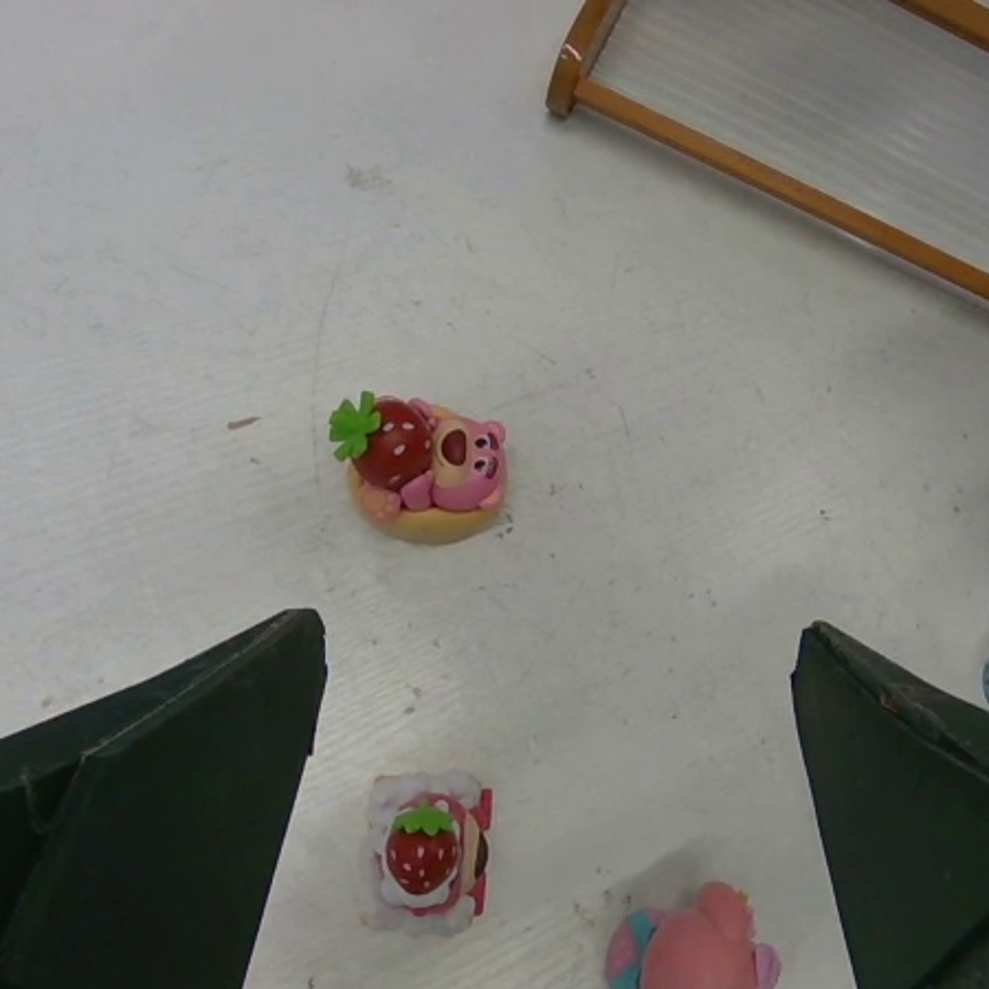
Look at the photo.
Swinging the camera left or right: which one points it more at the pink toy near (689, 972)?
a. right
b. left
a
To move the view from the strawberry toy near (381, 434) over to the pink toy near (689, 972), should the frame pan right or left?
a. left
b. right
b
